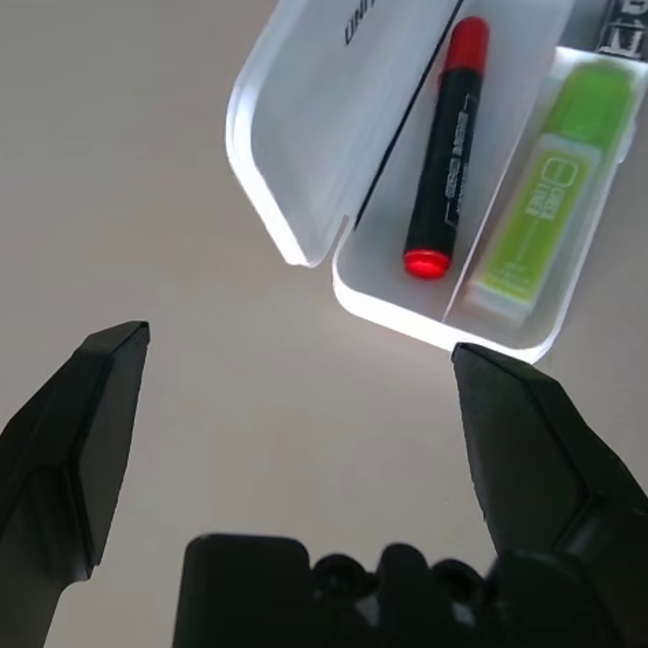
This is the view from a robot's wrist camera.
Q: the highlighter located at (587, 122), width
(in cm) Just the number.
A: 2.6
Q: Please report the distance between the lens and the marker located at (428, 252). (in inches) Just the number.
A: 8.0
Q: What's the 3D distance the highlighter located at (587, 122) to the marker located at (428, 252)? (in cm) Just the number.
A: 8.3
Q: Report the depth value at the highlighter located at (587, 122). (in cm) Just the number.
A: 20.8
